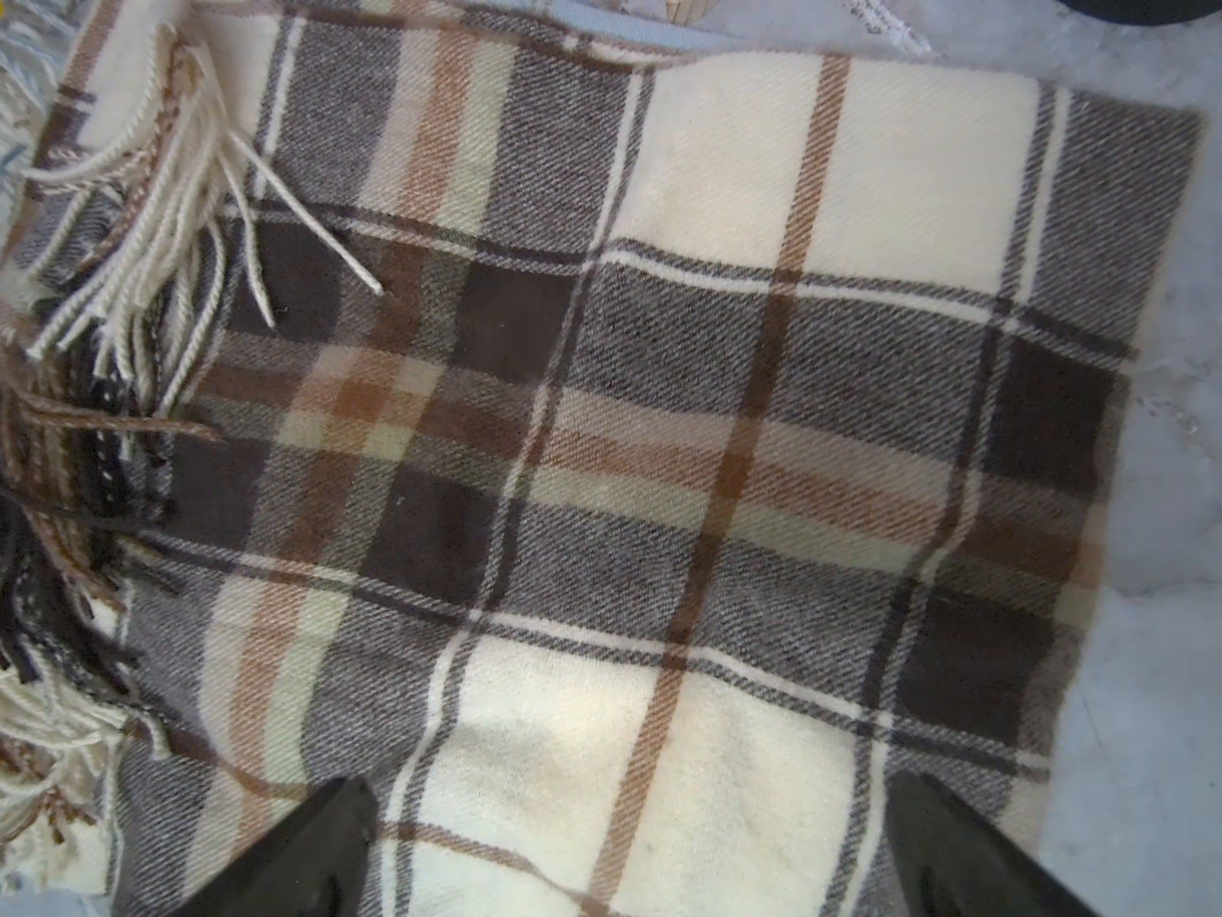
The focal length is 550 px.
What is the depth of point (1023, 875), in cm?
7.0
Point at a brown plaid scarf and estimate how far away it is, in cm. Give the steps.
Pixel: (626, 538)
Edges: (65, 451), (1098, 579)
Size in pixels = sqrt((1098 - 65)^2 + (579 - 451)^2) = 1041 px
Actual size: about 37.5 cm
Depth = focal length * actual size / size in pixels = 550 * 37.5 / 1041 = 19.8 cm
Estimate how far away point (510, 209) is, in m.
0.215
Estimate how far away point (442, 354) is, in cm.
21.5
